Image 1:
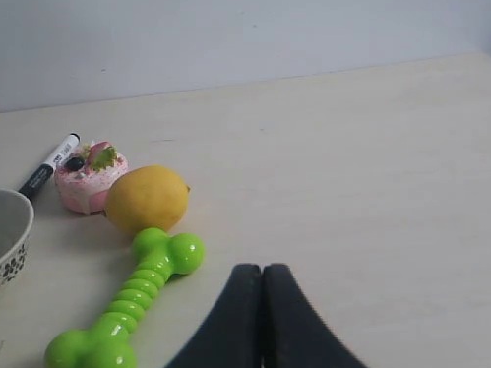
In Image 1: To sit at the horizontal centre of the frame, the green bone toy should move right.
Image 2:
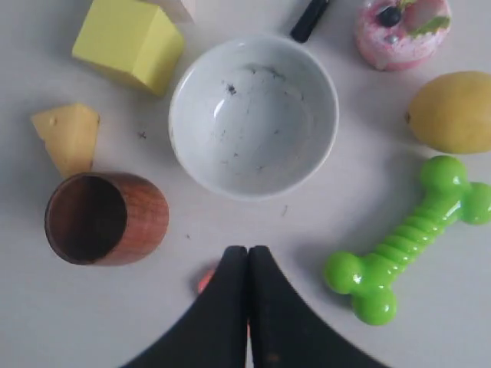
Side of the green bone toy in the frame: right.
